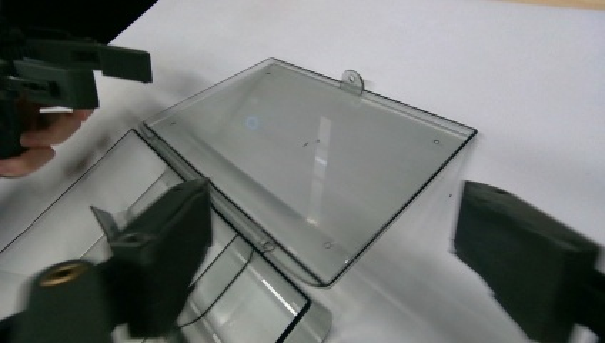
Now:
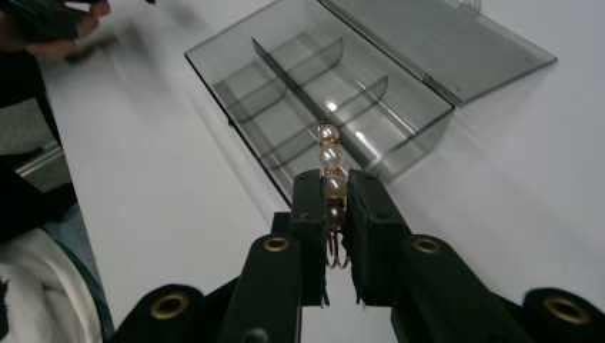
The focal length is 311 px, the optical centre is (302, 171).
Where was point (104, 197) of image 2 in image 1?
out of view
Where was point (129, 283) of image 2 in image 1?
out of view
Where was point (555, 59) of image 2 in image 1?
[475, 132]
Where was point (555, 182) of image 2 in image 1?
out of view
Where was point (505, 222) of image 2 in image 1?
out of view
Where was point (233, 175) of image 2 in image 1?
out of view
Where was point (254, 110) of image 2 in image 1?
hidden
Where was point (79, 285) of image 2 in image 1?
out of view
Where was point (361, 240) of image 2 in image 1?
on the gripper
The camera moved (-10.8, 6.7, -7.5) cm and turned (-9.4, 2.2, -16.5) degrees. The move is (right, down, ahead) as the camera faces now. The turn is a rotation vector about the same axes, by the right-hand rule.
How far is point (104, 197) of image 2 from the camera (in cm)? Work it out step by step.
Same point in image 1: out of view, so can't triangulate
Depth: about 26.2 cm
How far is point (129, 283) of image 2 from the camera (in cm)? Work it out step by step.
Same point in image 1: out of view, so can't triangulate
Depth: about 22.3 cm
